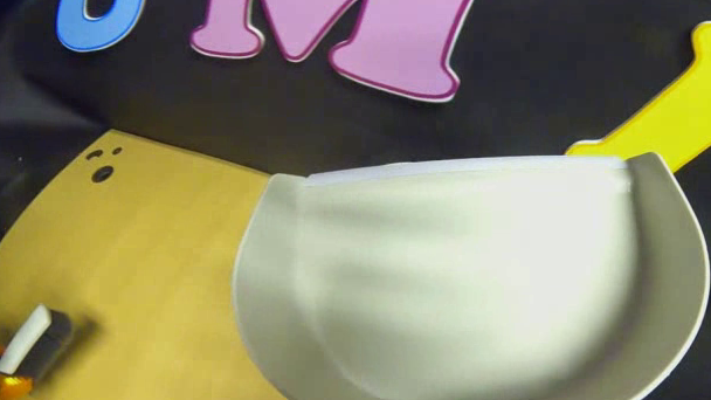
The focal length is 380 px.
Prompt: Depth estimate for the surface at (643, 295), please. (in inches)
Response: 4.8

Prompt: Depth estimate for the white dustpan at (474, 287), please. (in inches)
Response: 6.2

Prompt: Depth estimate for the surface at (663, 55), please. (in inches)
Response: 8.0

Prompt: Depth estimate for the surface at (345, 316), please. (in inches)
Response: 6.7

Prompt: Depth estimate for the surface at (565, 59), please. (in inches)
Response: 9.9

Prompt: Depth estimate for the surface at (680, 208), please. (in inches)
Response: 4.8

